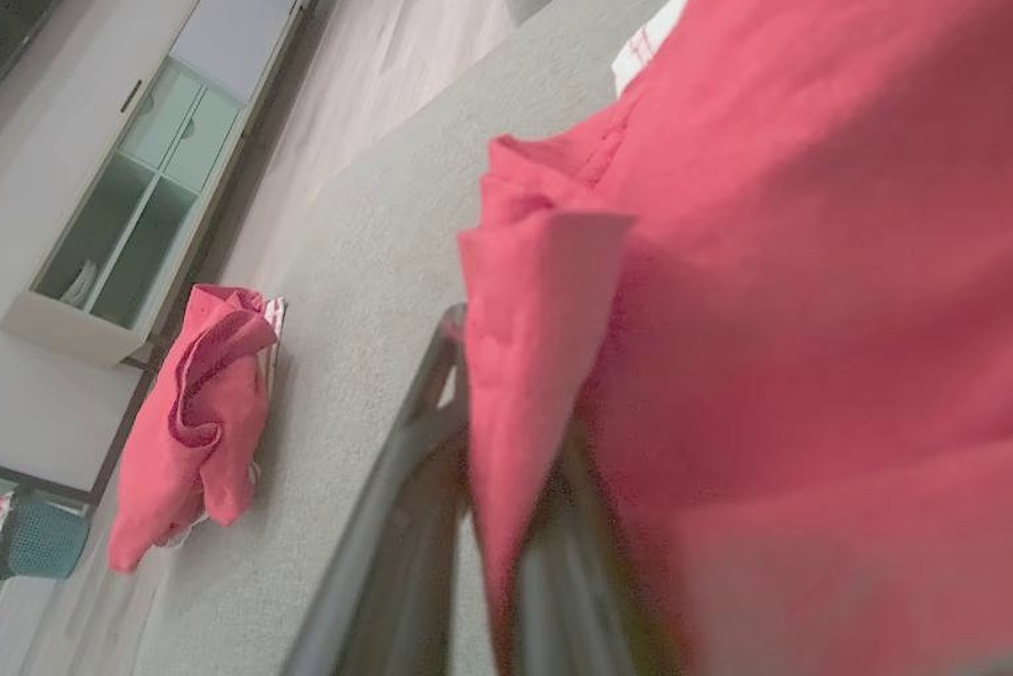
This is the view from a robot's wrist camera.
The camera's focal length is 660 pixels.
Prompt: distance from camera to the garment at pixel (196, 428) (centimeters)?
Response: The garment at pixel (196, 428) sits about 34.4 cm away.

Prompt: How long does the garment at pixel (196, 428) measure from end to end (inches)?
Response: Best guess, 6.6 in.

